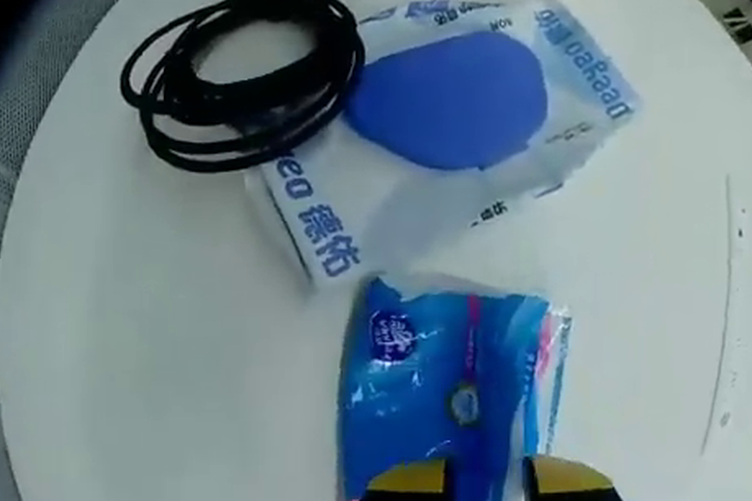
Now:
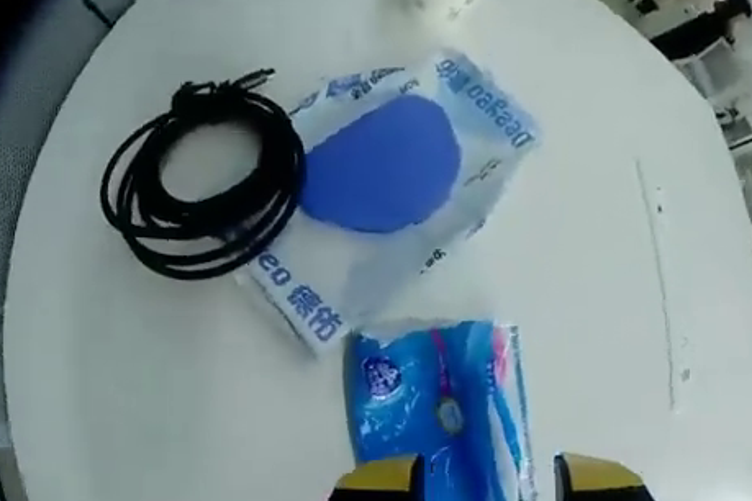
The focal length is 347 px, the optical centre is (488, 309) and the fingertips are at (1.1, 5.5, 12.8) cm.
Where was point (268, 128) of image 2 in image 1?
[329, 26]
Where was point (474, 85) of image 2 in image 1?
[574, 42]
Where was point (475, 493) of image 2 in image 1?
out of view
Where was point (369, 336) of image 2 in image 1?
[388, 284]
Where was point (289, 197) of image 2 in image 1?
[334, 98]
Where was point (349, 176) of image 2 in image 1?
[414, 96]
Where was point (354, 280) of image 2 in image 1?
[389, 214]
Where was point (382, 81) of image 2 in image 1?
[471, 12]
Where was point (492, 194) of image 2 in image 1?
[576, 157]
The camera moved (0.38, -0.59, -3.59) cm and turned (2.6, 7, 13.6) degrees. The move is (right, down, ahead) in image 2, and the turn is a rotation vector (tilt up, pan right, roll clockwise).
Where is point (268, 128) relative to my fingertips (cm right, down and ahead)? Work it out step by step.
Match in image 1: (329, 26)
Lens distortion: too large to triangulate
Depth ~ 13.2 cm
Right of the camera ~ -11.2 cm
Down from the camera ~ -9.2 cm
From the fingertips = (right, down, depth) - fingertips = (-11.2, -9.2, 13.2) - (1.1, 5.5, 12.8) = (-12.3, -14.7, 0.4) cm
If I closed now, would that point be between the fingertips? no
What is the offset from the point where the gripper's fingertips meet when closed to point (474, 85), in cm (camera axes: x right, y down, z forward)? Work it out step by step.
Match in image 1: (574, 42)
Lens distortion: too large to triangulate
Depth ~ 21.0 cm
Right of the camera ~ -1.0 cm
Down from the camera ~ -16.0 cm
From the fingertips = (right, down, depth) - fingertips = (-1.0, -16.0, 21.0) - (1.1, 5.5, 12.8) = (-2.1, -21.5, 8.2) cm
If I closed now, would that point be between the fingertips? no
